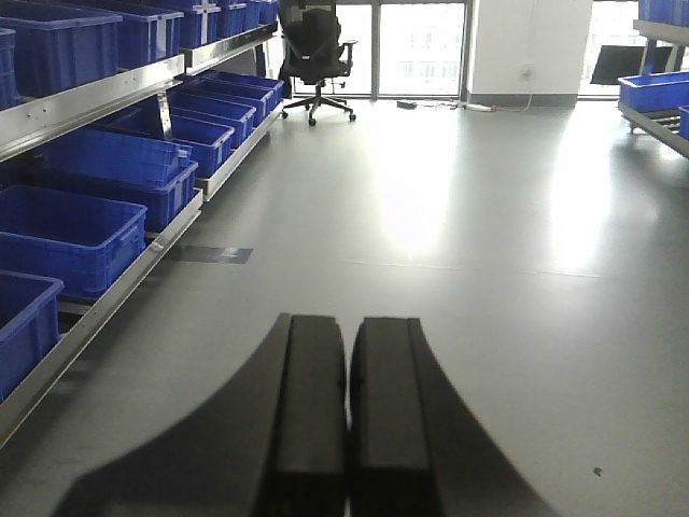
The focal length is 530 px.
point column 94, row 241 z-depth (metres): 1.8
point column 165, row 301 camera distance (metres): 1.9
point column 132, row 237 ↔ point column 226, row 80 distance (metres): 2.3
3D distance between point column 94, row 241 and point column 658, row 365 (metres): 1.8
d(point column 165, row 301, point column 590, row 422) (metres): 1.4
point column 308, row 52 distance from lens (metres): 4.0
